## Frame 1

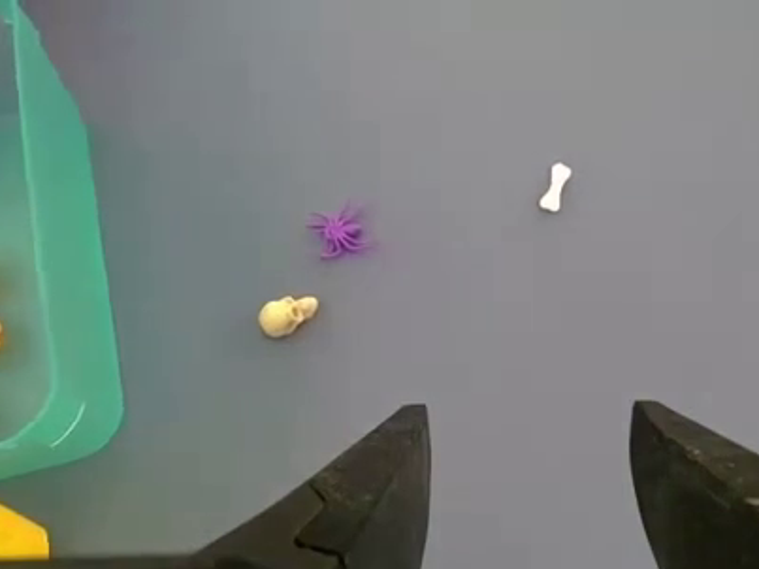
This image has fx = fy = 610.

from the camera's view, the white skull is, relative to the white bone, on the left.
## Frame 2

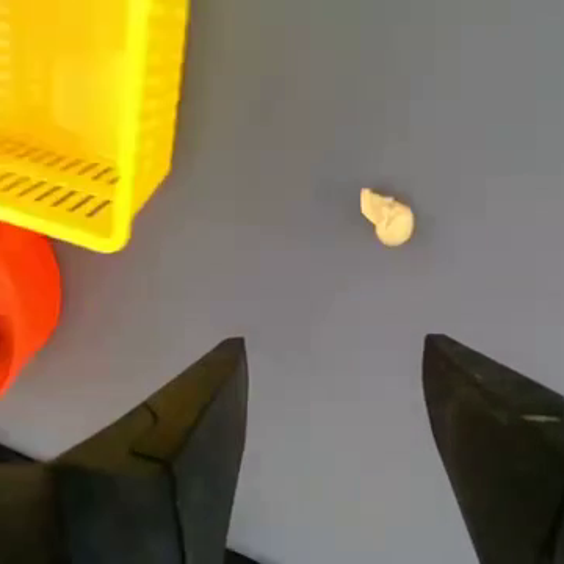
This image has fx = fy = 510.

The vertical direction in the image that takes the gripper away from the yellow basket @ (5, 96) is down.
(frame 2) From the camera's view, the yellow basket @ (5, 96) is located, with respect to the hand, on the left.
